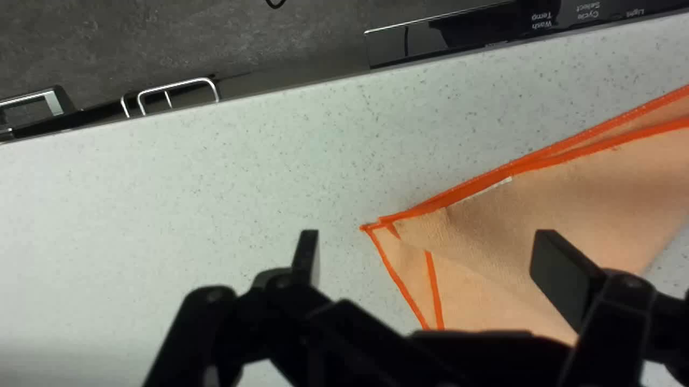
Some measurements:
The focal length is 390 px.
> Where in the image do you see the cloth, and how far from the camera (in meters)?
(571, 198), 0.272 m
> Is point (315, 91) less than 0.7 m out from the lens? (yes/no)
Yes.
